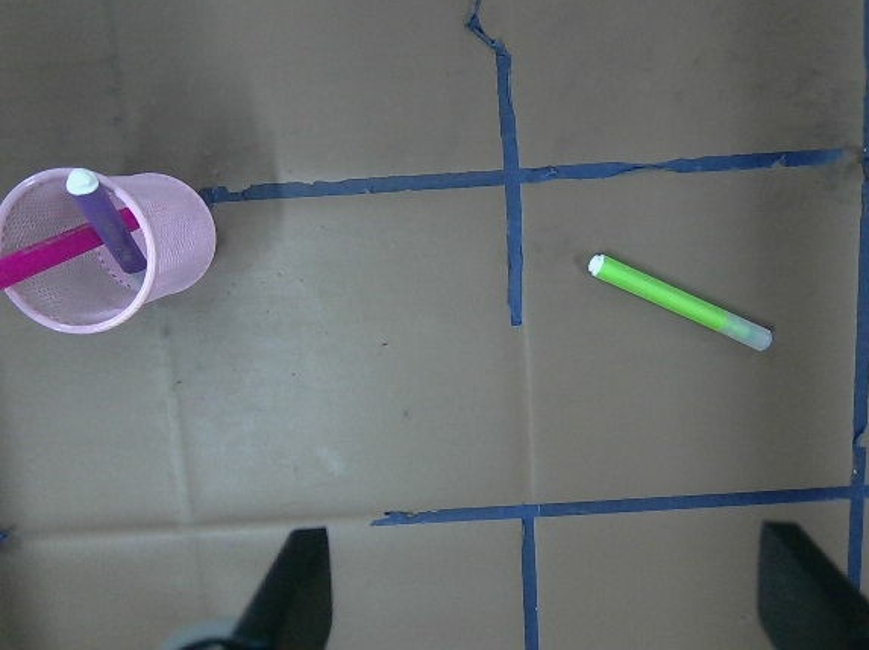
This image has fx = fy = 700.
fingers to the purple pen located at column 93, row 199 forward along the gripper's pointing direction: 20.8cm
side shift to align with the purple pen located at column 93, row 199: 21.5cm to the left
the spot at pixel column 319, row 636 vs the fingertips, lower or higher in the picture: lower
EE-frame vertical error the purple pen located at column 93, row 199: 8.5cm up
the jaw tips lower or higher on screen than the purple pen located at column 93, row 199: lower
